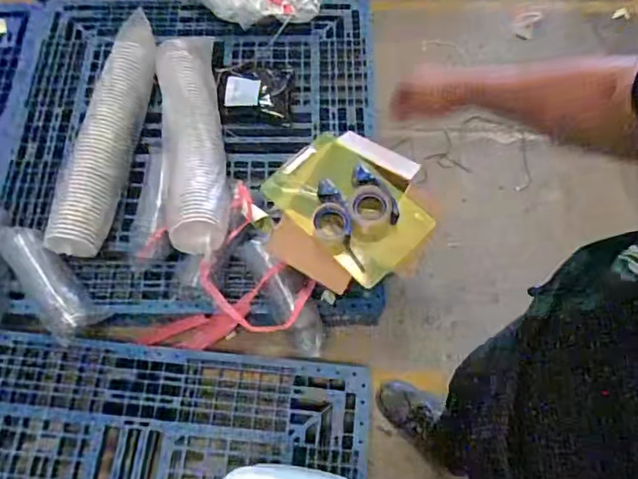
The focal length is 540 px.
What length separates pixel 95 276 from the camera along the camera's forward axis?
139.3cm

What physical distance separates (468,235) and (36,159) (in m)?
1.280

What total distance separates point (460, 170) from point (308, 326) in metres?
0.712

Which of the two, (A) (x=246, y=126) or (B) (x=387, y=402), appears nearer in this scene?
(B) (x=387, y=402)

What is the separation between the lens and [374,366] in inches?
56.39

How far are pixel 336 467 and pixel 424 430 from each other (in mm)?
259

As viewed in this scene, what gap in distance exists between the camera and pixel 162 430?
127.5 centimetres

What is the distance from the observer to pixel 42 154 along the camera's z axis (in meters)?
1.563

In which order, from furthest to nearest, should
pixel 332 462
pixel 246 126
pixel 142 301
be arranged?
pixel 246 126, pixel 142 301, pixel 332 462

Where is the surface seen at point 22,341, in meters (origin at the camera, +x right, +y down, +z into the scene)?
(-0.731, 0.250, 1.341)

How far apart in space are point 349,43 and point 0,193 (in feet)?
3.637

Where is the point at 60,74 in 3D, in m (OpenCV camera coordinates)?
(-0.804, -0.512, 1.658)

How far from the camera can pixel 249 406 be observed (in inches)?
50.99

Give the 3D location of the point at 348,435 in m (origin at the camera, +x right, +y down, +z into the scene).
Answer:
(0.069, 0.452, 1.274)

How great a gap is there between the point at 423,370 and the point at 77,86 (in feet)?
4.338

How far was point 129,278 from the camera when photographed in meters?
1.398

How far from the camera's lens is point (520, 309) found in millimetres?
1503

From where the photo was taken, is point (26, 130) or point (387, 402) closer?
point (387, 402)

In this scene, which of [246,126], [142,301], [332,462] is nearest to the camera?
[332,462]

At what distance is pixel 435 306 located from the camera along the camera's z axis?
1.497m

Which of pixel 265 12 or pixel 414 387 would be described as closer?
pixel 414 387

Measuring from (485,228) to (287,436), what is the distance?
827 millimetres

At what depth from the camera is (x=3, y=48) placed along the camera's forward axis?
1697 millimetres
